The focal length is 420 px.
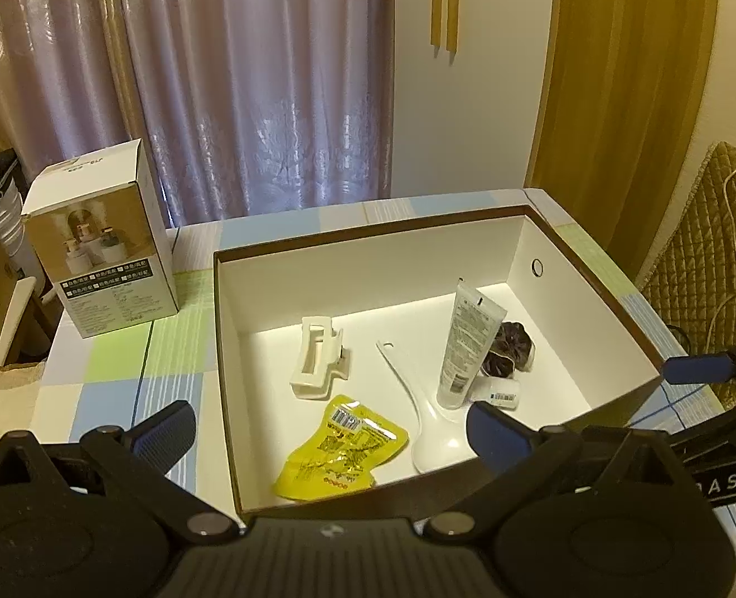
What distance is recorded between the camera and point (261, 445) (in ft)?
1.142

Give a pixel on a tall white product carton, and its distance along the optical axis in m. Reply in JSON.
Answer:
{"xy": [108, 244], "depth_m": 0.362}

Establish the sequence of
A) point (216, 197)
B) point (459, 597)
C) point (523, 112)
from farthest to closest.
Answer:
point (216, 197) > point (523, 112) > point (459, 597)

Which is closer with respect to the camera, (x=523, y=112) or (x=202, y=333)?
(x=202, y=333)

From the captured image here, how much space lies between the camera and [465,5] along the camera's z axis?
2.377 feet

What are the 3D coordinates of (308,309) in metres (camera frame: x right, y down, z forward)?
(-0.064, 0.011, 0.444)

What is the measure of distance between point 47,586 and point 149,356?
430 mm

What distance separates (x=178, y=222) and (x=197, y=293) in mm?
1114

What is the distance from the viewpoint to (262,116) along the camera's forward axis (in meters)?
1.318

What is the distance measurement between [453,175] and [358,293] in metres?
0.686

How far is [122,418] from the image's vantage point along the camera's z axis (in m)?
0.354

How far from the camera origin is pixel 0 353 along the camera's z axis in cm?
76.8

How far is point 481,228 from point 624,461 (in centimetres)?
38.6

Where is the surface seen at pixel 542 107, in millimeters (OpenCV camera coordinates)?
(304, -325, 614)

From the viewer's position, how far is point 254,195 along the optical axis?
1.525m

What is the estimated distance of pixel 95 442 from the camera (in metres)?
0.077

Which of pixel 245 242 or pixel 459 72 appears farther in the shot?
pixel 459 72

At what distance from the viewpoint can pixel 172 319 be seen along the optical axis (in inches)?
17.95

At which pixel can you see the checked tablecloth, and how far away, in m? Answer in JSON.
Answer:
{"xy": [116, 361], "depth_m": 0.404}
